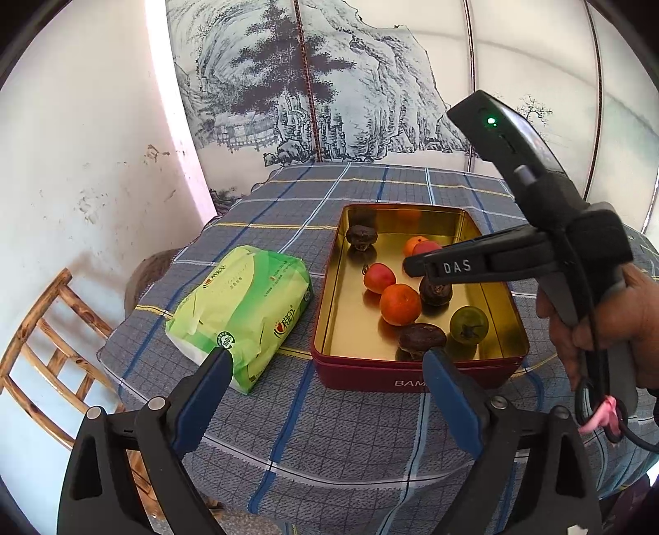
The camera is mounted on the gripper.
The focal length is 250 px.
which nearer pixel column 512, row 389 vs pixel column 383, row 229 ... pixel column 512, row 389
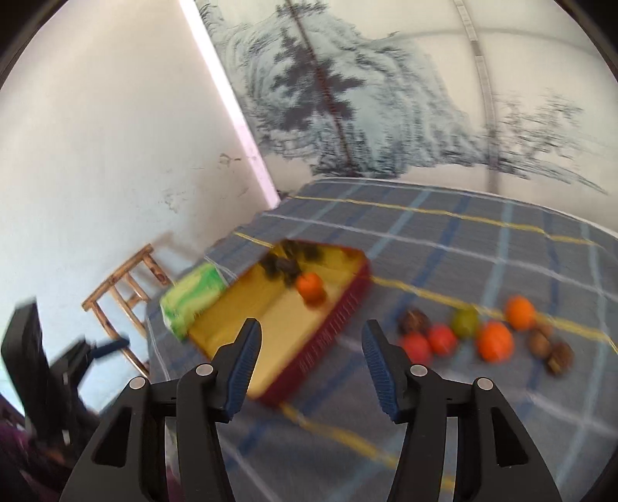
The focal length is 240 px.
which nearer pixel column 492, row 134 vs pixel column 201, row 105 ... pixel column 492, row 134
